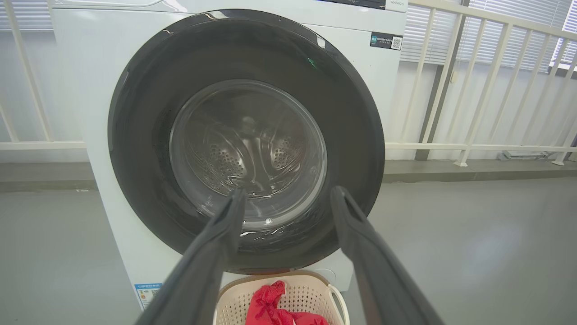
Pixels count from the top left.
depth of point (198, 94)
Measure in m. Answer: It's about 0.403 m away.
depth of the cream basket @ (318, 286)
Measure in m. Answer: It's about 0.606 m away.
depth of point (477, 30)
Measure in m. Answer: It's about 1.415 m away.
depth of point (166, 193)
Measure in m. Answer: It's about 0.449 m away.
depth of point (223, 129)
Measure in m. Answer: It's about 0.476 m away.
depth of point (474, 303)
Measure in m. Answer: It's about 0.706 m away.
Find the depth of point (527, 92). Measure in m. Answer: Roughly 1.592 m from the viewpoint.
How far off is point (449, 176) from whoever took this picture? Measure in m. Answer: Roughly 1.625 m.
